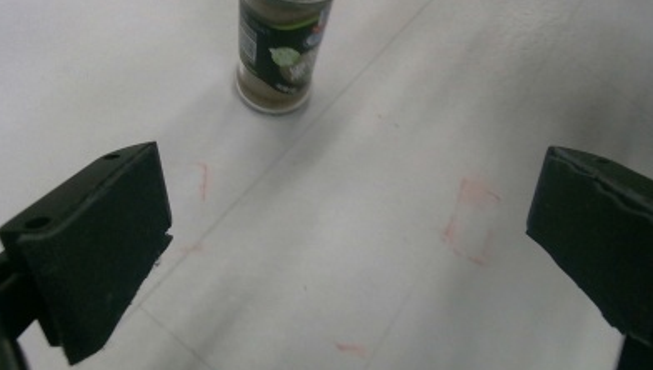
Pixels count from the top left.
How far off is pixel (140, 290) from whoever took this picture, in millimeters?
approximately 148 millimeters
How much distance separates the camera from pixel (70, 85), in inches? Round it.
approximately 7 inches
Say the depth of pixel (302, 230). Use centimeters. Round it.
approximately 17 centimeters
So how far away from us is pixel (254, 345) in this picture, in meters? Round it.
approximately 0.15 meters
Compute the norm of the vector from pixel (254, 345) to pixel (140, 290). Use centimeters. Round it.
approximately 5 centimeters
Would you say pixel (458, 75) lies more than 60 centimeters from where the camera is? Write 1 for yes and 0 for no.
0
